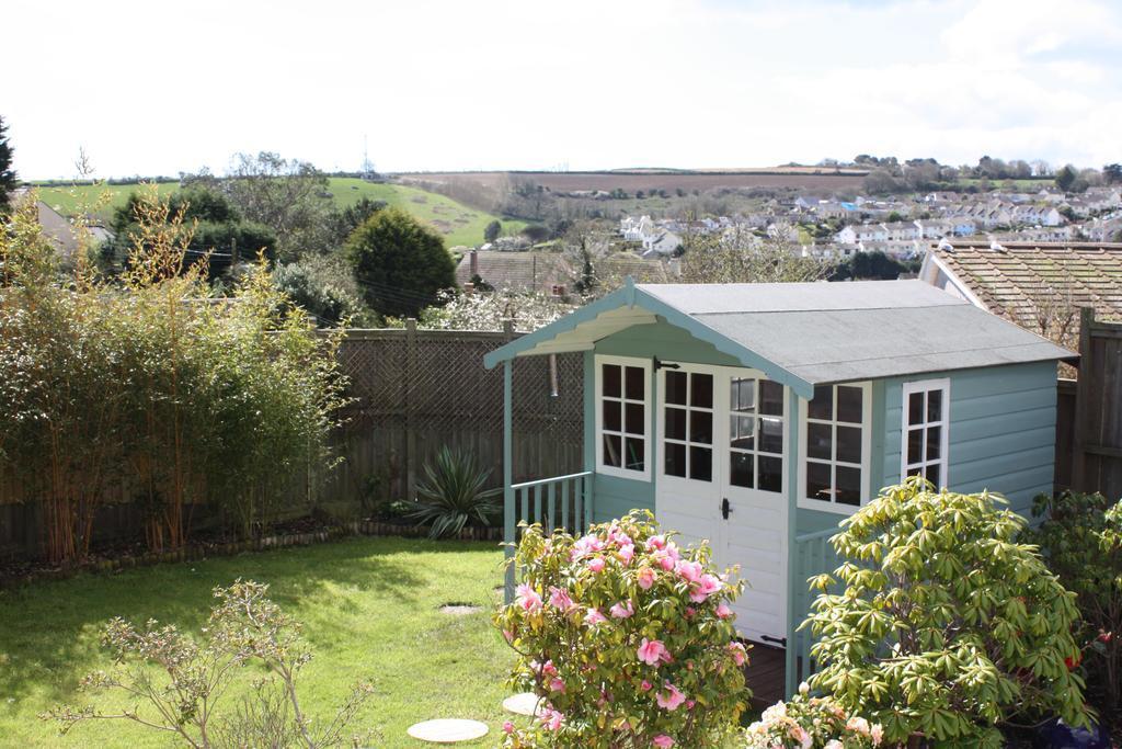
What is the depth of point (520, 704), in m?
6.227
